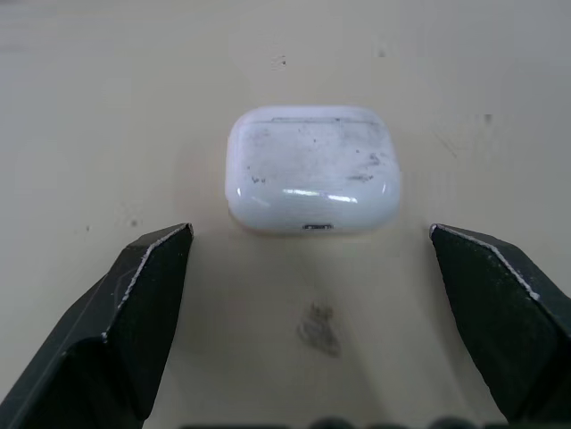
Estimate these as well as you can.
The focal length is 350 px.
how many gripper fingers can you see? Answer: two
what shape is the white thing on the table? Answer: it's a rectangle with well-rounded corners.
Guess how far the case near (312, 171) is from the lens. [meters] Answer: Roughly 0.096m from the viewpoint.
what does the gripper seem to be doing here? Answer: reaching to pick up an earbud case
